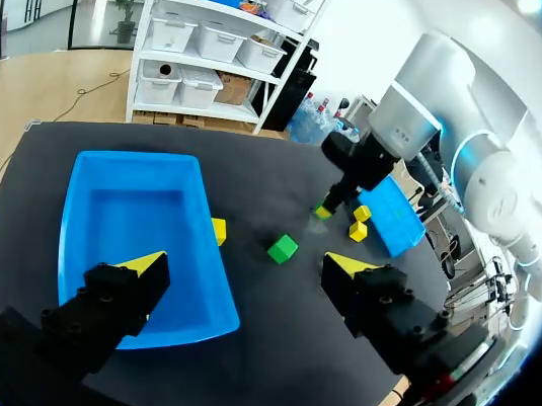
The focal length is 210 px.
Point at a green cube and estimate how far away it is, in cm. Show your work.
Location: (286, 246)
Edge pixels: (273, 259), (293, 240)
Apparent size = sqrt((293 - 273)^2 + (259 - 240)^2) = 28 px
Actual size ≈ 4.2 cm
Depth = focal length * actual size / apparent size = 210 * 4.2 / 28 = 31.5 cm
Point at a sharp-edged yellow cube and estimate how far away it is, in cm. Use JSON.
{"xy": [222, 231], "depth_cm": 29.1}
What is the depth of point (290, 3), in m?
1.07
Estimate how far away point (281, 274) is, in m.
0.30
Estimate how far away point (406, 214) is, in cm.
51.7
